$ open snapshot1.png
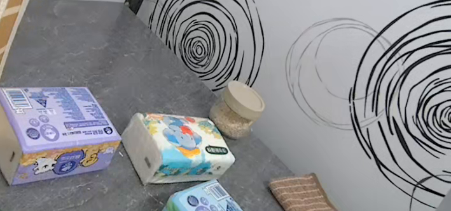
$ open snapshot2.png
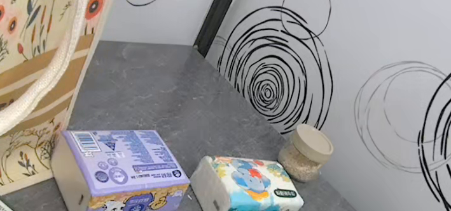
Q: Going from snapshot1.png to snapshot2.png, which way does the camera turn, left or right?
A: Left.
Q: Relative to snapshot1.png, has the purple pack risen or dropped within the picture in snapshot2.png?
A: Dropped.
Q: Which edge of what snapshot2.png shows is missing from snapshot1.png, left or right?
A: Left.
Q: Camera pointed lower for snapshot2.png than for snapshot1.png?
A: No.
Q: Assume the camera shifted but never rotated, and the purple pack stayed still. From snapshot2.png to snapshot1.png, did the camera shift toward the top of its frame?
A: No.
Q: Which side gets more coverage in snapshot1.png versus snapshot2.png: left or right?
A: Right.
